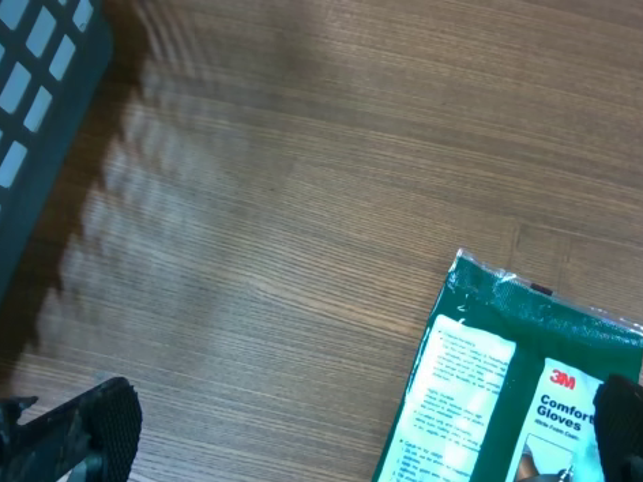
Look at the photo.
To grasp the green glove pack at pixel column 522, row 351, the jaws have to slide right.
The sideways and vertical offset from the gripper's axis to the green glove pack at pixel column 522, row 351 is 0.094 m to the right and 0.107 m down.
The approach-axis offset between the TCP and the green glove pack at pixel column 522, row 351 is 0.147 m.
